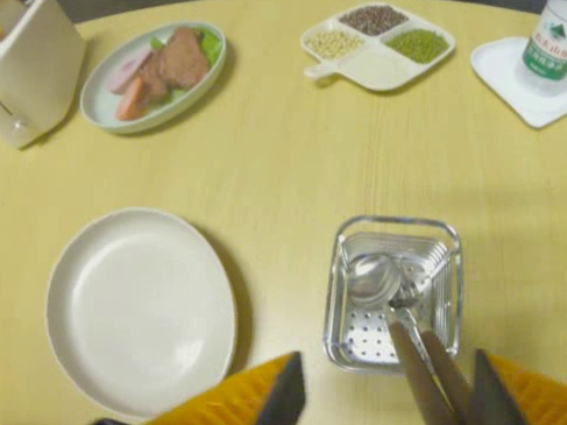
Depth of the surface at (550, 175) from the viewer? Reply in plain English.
The depth of the surface at (550, 175) is 31.2 cm.
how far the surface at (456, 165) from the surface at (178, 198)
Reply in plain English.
Between the surface at (456, 165) and the surface at (178, 198), the distance is 28.2 cm.
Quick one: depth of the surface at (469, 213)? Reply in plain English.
In this image, the depth of the surface at (469, 213) is roughly 31.5 cm.
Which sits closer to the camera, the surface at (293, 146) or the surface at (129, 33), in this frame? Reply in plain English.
Weighing the surface at (293, 146) against the surface at (129, 33) for camera distance, the nearer is the surface at (293, 146).
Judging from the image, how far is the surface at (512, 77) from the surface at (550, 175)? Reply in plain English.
The distance separating the surface at (512, 77) and the surface at (550, 175) is roughly 15.6 cm.
